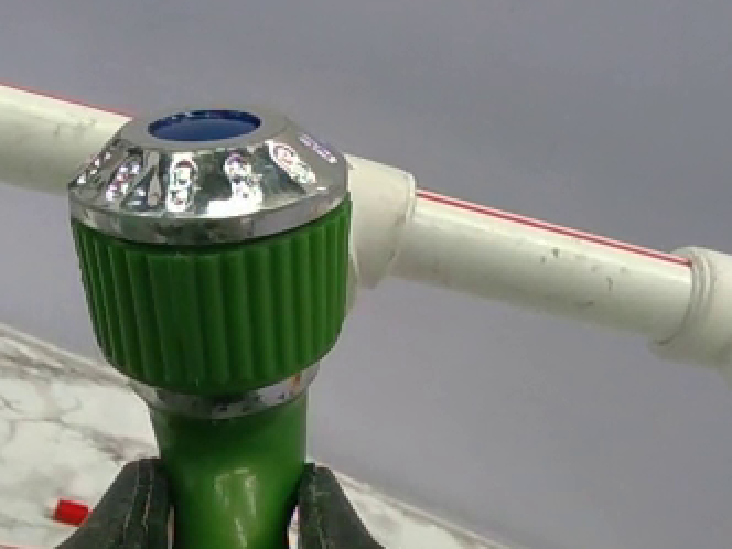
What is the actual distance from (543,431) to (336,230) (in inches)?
24.92

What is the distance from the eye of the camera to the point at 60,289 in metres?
0.78

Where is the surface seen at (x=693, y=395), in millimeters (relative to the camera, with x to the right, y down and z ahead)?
(244, 93, 670)

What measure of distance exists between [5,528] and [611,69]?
518 millimetres

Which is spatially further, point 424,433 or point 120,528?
point 424,433

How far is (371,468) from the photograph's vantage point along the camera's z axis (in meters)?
0.76

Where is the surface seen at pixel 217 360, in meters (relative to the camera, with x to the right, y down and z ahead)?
(-0.019, 0.011, 0.106)

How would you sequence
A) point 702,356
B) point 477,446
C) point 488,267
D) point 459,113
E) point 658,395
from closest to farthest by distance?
point 488,267 < point 702,356 < point 459,113 < point 658,395 < point 477,446

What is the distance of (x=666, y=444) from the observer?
689mm

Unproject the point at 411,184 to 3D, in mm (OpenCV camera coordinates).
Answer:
(11, -23, 233)

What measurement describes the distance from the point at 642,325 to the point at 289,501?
15.5cm

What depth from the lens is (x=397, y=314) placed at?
70.5 cm

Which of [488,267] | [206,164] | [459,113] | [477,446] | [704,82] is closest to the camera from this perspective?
[206,164]

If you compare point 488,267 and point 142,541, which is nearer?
point 142,541

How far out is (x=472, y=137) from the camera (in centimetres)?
63.9

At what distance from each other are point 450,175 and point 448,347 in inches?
5.52

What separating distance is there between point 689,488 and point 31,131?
0.63 meters

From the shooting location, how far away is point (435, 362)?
0.71 metres

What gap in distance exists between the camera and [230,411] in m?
0.11

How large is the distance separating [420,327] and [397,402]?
0.07 meters

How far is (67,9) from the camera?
678 mm

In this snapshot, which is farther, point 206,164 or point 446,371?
point 446,371

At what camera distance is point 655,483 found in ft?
2.31
